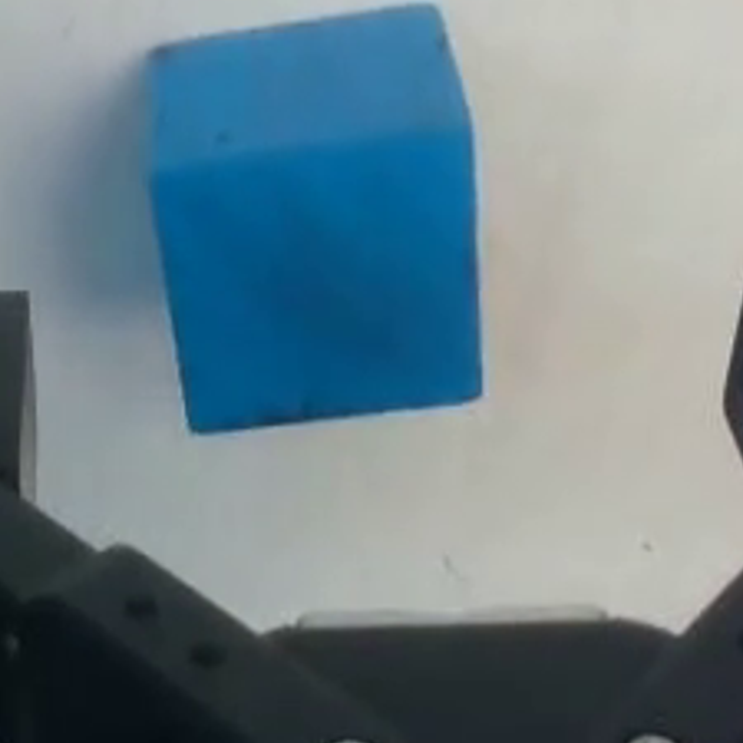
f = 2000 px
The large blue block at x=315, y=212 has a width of 0.049 m.
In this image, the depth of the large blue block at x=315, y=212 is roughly 0.310 m.
